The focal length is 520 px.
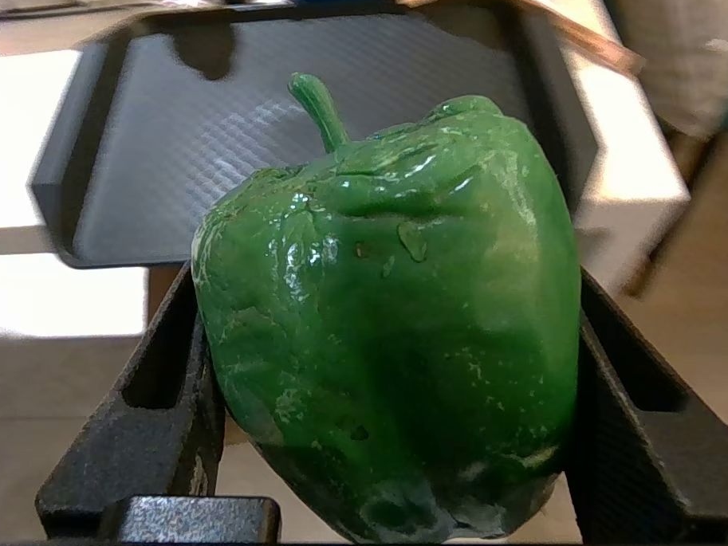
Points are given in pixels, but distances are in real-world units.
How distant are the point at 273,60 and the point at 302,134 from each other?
0.104 meters

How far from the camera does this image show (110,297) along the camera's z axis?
1.330 metres

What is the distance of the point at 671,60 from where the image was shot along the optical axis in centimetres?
68.9

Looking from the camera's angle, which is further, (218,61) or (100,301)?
(100,301)

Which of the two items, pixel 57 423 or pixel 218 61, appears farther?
pixel 57 423

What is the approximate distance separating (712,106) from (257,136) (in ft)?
2.225

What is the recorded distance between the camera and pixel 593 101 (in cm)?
44.3

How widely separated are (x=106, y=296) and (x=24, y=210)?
1.031 meters

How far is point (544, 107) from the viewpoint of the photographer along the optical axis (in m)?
0.417

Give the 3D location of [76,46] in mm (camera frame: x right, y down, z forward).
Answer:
(-292, -230, 509)

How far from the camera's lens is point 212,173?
0.408 meters

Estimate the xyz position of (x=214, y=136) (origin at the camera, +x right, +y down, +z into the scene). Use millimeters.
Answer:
(-127, -115, 431)

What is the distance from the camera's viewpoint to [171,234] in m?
0.374

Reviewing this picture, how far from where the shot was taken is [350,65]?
47.3cm

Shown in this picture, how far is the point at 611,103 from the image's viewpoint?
441 millimetres

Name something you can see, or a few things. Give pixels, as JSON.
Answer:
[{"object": "glossy green pepper", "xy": [395, 334]}]
